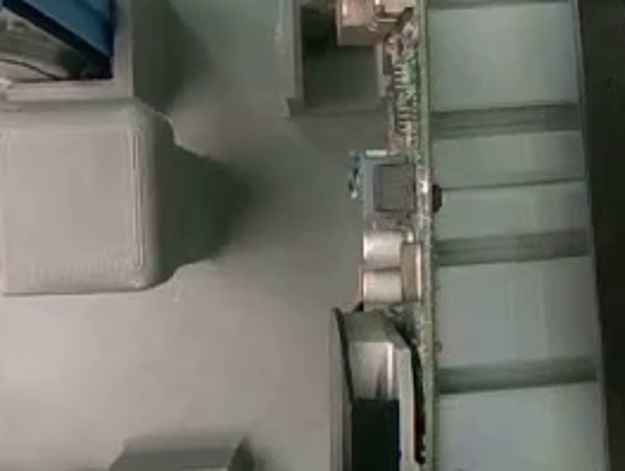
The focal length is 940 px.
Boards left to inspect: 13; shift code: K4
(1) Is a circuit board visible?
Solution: Yes, a circuit board is visible.
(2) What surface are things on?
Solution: They are on a smooth, plain grey surface.
(3) From the viewpoint of this shot, is the holder at (79,208) under 34 centimetres away? True or false?
Solution: True
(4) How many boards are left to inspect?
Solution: There are 13 boards left to inspect.
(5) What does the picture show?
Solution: A circuit board seen edge-on stands beside a pale ribbed panel, with grey block-like objects on a grey surface to its left.
